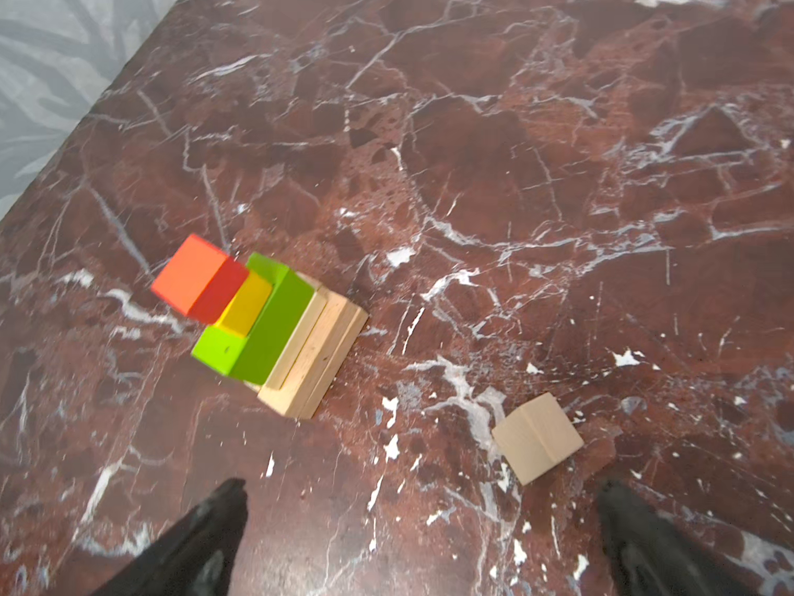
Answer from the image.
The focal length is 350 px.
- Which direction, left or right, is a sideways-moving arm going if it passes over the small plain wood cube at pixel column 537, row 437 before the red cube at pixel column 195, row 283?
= left
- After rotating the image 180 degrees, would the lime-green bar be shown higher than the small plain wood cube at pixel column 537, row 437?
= no
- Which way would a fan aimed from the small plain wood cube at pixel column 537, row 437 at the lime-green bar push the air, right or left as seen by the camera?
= left
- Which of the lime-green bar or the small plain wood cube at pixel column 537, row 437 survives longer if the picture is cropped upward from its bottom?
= the lime-green bar
